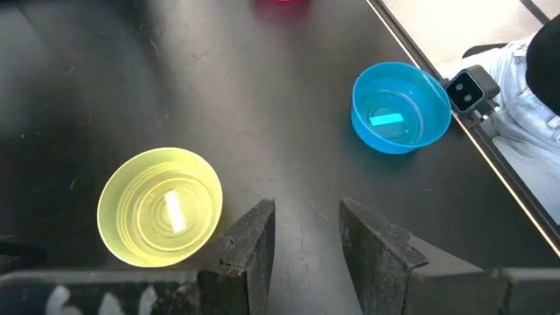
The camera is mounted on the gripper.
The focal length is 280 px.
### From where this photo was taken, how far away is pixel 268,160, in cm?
34.4 centimetres

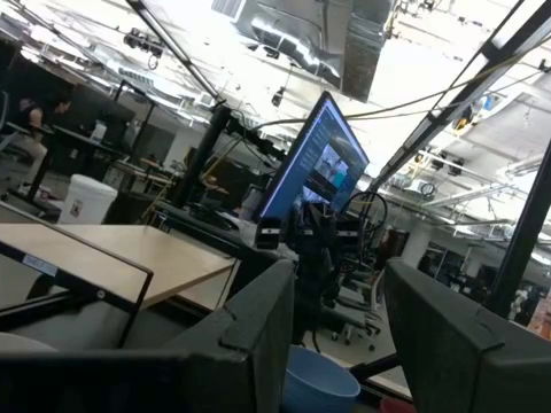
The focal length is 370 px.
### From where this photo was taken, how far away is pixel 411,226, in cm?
466.1 centimetres

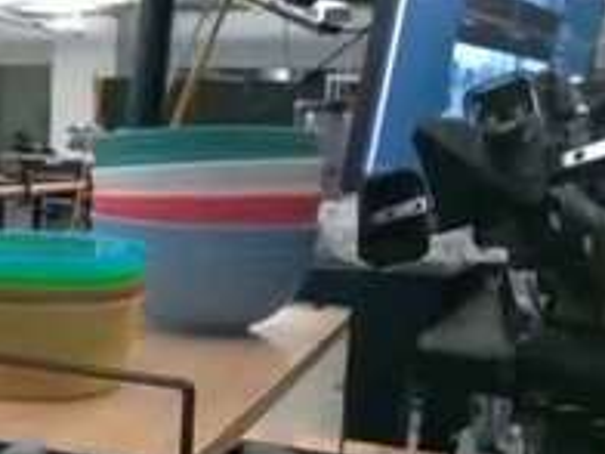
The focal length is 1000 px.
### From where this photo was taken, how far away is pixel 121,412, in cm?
43.3 centimetres

